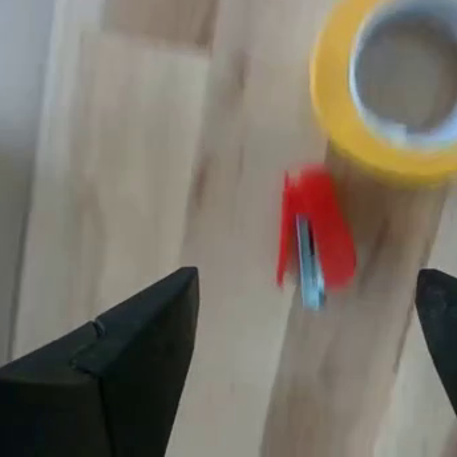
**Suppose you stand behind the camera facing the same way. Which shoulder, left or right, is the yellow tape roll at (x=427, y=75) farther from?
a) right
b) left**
b

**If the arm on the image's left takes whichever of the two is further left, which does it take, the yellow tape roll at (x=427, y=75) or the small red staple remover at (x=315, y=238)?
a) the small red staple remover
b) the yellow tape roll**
a

